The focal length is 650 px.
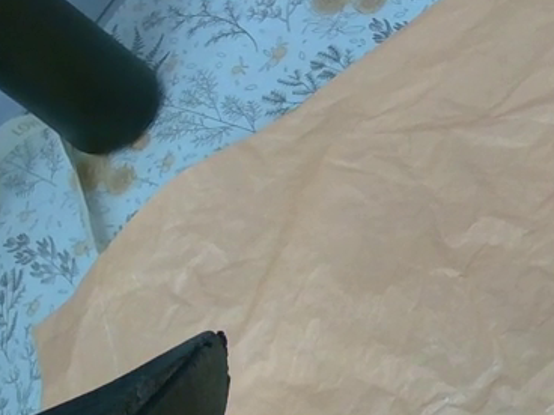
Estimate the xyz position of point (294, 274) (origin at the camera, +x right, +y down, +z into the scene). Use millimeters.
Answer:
(13, 47, 457)

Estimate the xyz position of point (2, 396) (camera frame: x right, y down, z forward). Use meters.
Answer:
(-0.217, 0.153, 0.561)

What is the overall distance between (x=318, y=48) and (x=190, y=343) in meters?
0.452

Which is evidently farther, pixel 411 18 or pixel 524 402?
pixel 411 18

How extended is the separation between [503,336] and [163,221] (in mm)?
274

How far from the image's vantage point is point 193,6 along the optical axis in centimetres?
66.3

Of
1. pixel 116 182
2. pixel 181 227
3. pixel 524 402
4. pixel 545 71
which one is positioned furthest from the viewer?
pixel 116 182

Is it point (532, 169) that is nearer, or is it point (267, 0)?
point (532, 169)

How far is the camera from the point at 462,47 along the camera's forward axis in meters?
0.477

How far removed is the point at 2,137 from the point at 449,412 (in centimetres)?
51.9

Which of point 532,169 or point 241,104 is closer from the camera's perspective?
point 532,169

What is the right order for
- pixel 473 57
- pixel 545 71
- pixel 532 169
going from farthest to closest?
pixel 473 57
pixel 545 71
pixel 532 169

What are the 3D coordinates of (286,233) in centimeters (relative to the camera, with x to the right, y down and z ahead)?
(0.9, 1.9, 47.5)

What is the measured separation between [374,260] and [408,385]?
88mm

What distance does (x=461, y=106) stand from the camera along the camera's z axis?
0.454 m

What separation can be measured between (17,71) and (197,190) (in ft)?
0.525

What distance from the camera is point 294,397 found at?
420 mm

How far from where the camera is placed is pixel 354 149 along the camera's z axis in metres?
0.482

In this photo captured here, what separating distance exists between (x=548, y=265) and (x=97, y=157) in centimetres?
42.3

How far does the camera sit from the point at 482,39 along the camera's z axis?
0.471 metres

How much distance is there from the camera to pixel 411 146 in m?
0.459

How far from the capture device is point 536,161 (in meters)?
0.404

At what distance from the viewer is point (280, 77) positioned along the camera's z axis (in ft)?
1.840
